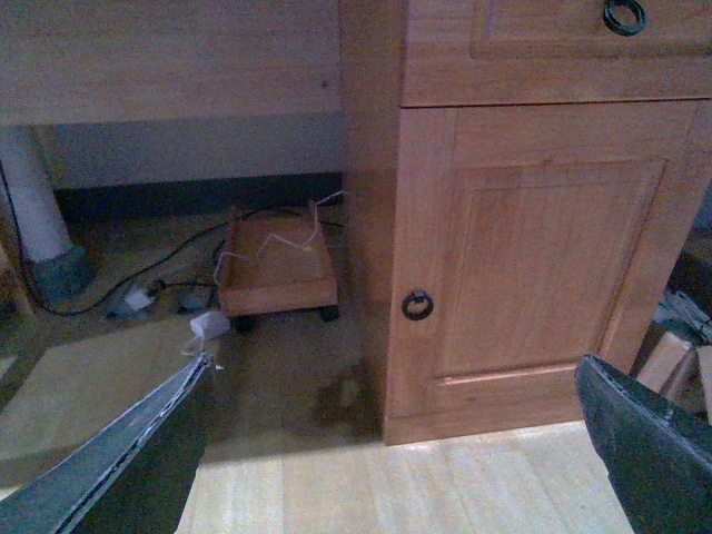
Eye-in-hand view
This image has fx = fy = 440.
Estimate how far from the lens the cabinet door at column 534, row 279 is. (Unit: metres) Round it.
~0.57 m
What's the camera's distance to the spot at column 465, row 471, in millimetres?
~686 mm
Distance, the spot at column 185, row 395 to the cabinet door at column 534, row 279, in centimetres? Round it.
~55 cm
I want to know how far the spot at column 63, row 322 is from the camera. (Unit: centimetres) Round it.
~108 cm
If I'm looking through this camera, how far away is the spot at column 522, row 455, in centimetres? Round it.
~71 cm
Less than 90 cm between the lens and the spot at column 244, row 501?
yes
